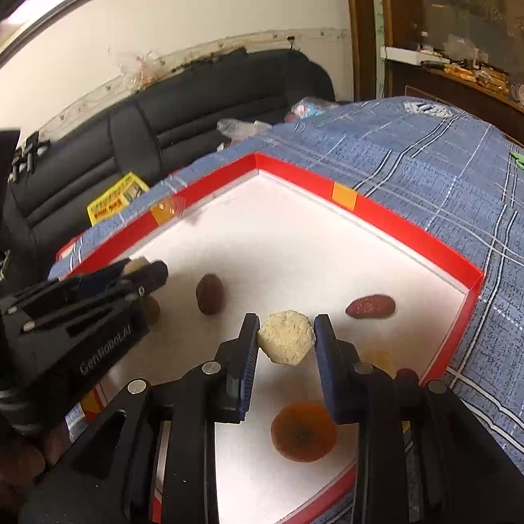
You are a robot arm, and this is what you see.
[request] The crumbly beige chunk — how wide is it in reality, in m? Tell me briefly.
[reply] 0.024 metres
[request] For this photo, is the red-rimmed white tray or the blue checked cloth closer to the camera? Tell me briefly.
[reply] Looks like the red-rimmed white tray.
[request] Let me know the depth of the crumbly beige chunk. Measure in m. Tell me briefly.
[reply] Approximately 0.105 metres.
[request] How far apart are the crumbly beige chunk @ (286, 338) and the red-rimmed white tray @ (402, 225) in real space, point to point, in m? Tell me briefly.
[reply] ~0.131 metres
